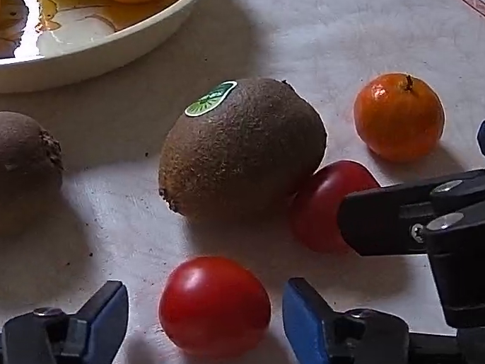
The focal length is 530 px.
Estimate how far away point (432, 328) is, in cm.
16.7
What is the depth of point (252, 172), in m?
0.176
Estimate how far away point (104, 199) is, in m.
0.206
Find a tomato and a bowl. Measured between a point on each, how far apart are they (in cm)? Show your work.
Tomato: at (215, 313), depth ≈ 14.1 cm
Bowl: at (144, 40), depth ≈ 23.4 cm
Offset in the image plane ≈ 10.3 cm
Depth offset = 23.4 - 14.1 = 9.3 cm
Distance = √(offset in the image plane² + depth offset²) = √(10.3² + 9.3²) = 13.9 cm
